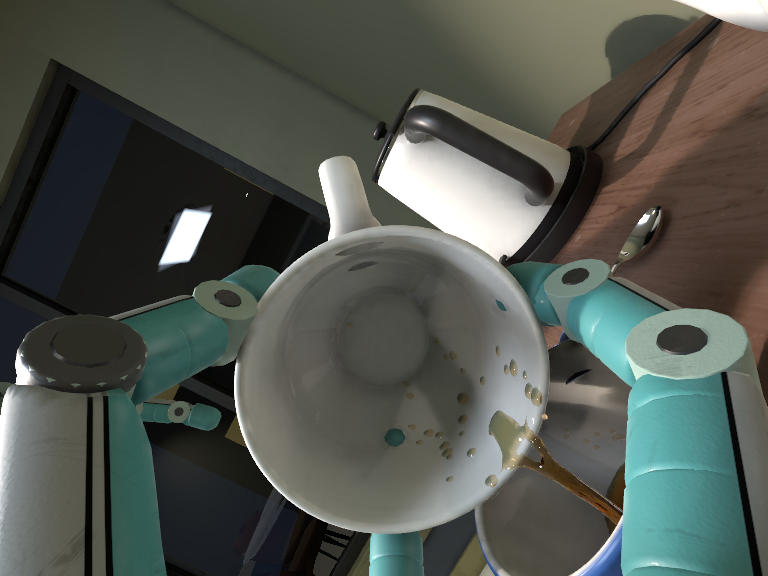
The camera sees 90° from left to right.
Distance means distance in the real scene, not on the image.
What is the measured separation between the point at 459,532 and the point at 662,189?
5.328ft

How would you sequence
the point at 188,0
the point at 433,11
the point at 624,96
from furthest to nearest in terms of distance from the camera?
the point at 188,0 → the point at 433,11 → the point at 624,96

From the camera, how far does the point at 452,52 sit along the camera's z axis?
69.9 cm

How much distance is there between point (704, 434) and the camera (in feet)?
0.175

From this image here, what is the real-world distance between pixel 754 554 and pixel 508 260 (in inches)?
16.61

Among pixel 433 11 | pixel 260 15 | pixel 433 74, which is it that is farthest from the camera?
pixel 260 15

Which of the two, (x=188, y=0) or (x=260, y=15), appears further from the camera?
(x=188, y=0)

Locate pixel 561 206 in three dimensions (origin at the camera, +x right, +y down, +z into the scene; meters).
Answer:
(0.184, -0.085, 0.400)

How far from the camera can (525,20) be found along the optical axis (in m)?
0.530

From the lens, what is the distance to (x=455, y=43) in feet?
2.190

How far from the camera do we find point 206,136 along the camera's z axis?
1340 millimetres

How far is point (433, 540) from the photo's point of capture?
1.537 metres

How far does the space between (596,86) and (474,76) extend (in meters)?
0.236

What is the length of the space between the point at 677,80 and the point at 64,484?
19.19 inches

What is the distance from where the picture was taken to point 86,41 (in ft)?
4.265

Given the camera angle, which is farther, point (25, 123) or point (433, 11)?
point (25, 123)

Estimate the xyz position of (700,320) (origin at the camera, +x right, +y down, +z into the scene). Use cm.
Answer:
(5.6, 0.6, 6.9)

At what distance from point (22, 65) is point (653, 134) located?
1862mm

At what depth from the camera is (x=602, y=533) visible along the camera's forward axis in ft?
0.495

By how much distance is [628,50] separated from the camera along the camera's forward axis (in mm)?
488

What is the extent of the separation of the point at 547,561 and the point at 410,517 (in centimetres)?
5.7

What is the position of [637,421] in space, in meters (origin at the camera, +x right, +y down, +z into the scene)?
(0.041, 0.022, 0.062)

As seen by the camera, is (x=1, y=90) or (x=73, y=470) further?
(x=1, y=90)
